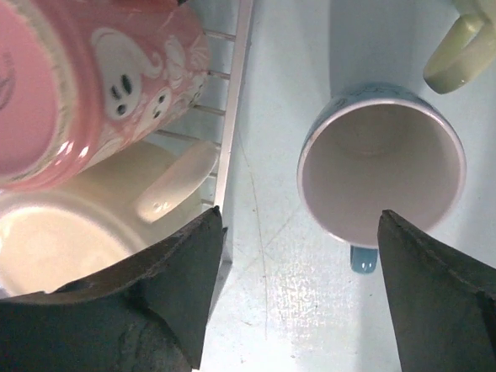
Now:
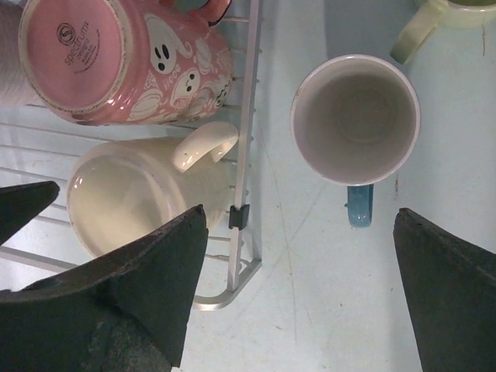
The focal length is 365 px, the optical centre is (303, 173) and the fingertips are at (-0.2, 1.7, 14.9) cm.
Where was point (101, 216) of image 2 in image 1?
[35, 268]
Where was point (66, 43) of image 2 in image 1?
out of view
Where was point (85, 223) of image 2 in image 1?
[13, 275]
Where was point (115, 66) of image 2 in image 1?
[48, 120]
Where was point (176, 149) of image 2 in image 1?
[141, 199]
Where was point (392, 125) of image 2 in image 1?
[401, 138]
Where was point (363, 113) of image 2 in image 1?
[368, 120]
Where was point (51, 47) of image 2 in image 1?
out of view
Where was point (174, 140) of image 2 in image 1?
[131, 161]
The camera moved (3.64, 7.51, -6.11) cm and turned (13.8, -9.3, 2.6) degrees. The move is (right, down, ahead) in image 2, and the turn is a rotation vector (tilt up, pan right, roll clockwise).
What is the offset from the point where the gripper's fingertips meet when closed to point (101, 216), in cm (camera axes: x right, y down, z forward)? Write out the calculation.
Same point in image 1: (35, 268)
Lens distortion: small
Without the rotation = (35, 268) rotated by (-13.8, 9.3, -2.6) degrees = (103, 366)
Shift in y = 366 - 216 = 150 px
Pixels from centre = 366 - 173 = 193 px
Depth = (focal length × move down - pixels from centre × move ahead) / shift = (365 × 7.51 - 193 × (-6.11)) / 150 = (2741.15 - (-1179.23)) / 150 = 3920.38 / 150 = 26.1 cm
Right of the camera ≈ -14.6 cm
Down from the camera ≈ 3.1 cm
From the fingertips = (right, down, depth) - fingertips = (-14.6, 3.1, 26.1) - (-0.2, 1.7, 14.9) = (-14.4, 1.4, 11.2) cm
If I closed now, would that point be between the fingertips? no
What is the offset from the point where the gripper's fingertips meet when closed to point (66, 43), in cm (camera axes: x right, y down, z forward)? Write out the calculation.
Same point in image 1: out of view, so can't triangulate
Depth by eye ≈ 20.5 cm
Right of the camera ≈ -13.5 cm
Down from the camera ≈ -7.4 cm
From the fingertips = (right, down, depth) - fingertips = (-13.5, -7.4, 20.5) - (-0.2, 1.7, 14.9) = (-13.3, -9.1, 5.6) cm
If I closed now, would that point be between the fingertips? no
